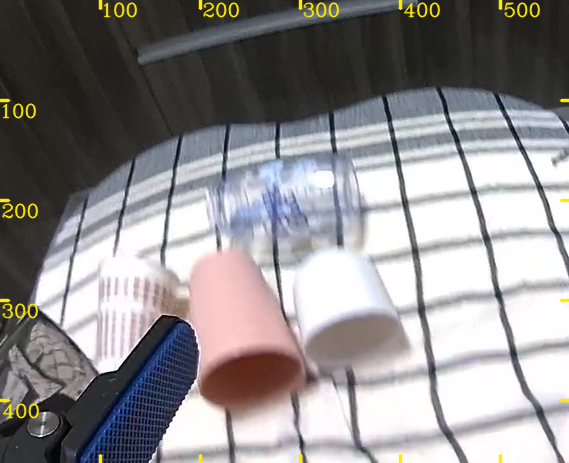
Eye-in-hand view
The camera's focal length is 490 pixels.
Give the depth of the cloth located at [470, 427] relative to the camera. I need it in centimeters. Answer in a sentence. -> The depth is 28.5 cm.
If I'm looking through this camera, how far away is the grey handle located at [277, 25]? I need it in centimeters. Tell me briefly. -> About 88.4 cm from the camera.
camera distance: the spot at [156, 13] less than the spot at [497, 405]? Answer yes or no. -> no
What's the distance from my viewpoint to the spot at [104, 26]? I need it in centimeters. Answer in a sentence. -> I'd say 90.1 cm.
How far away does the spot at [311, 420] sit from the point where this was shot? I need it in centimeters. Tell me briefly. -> Estimated at 32.3 cm.
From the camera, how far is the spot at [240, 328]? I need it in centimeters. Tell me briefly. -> About 30.8 cm from the camera.
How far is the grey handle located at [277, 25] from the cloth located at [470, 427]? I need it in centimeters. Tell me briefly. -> Best guess: 80.8 cm.
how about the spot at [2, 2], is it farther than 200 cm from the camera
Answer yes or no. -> no
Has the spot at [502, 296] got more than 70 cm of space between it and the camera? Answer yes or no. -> no
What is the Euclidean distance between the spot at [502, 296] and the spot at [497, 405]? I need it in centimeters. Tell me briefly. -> Best guess: 8.8 cm.
